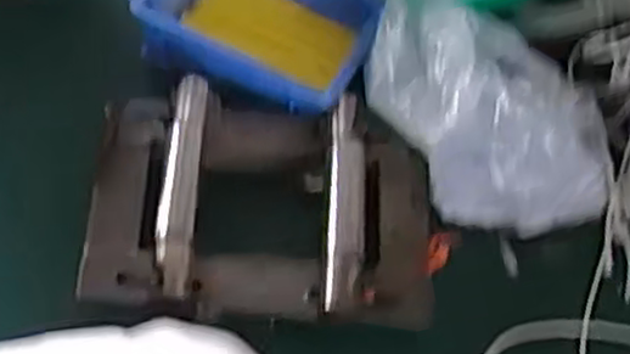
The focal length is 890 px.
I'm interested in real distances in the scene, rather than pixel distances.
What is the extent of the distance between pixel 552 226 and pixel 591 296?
4.8 cm

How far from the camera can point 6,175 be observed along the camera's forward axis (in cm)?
64.9

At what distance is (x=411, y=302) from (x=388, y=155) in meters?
0.094

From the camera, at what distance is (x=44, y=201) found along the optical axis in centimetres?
65.4

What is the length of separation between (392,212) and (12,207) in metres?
0.294

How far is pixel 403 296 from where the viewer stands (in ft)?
1.683

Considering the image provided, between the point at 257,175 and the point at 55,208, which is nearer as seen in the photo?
the point at 257,175

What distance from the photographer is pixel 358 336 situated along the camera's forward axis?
1.679 ft

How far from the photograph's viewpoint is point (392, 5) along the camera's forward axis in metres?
0.546

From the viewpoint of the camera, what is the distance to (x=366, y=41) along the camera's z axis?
1.813 feet

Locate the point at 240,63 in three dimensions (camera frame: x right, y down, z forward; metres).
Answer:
(-0.046, -0.070, 0.551)

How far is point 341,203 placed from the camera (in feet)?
1.671

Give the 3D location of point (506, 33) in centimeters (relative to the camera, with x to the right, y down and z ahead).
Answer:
(11.5, -8.6, 54.3)

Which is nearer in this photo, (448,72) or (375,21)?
(448,72)

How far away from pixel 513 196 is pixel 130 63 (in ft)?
0.950

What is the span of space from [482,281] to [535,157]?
8.1 centimetres

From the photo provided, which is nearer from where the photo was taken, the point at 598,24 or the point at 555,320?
the point at 555,320

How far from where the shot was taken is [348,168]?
1.700 feet

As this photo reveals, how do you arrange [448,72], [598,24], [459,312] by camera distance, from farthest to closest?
1. [598,24]
2. [459,312]
3. [448,72]

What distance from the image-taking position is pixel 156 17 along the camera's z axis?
55.7 cm

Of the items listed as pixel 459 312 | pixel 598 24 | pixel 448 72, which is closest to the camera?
pixel 448 72

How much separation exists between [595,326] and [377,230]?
140mm

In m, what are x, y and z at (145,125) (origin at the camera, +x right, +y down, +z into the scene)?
(-0.106, -0.032, 0.552)
